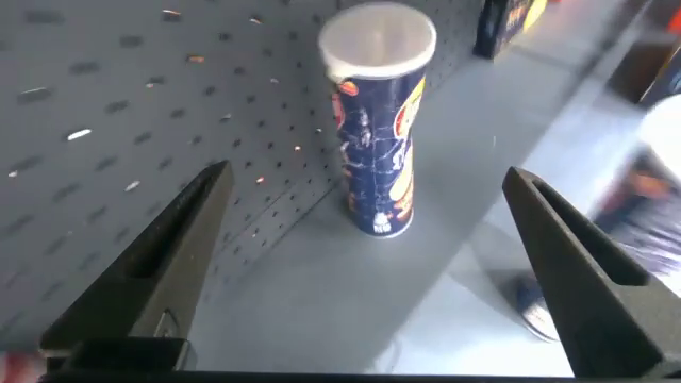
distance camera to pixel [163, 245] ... 8.9 centimeters
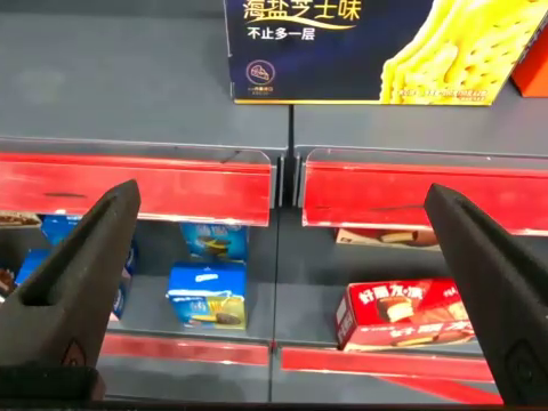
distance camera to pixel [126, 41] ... 27.6 centimeters
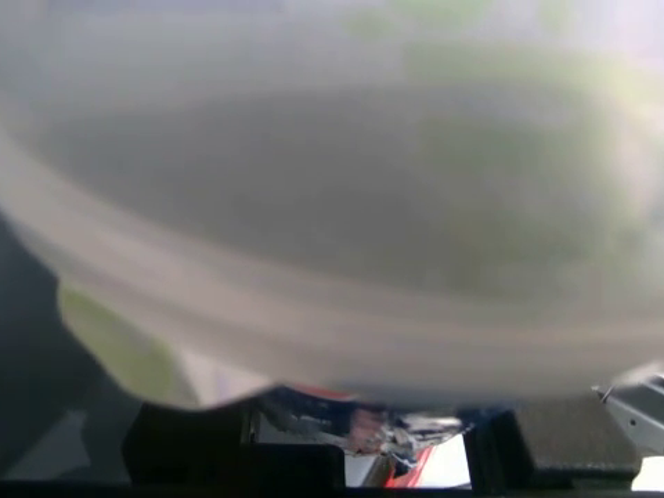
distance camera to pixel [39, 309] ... 22.5 centimeters
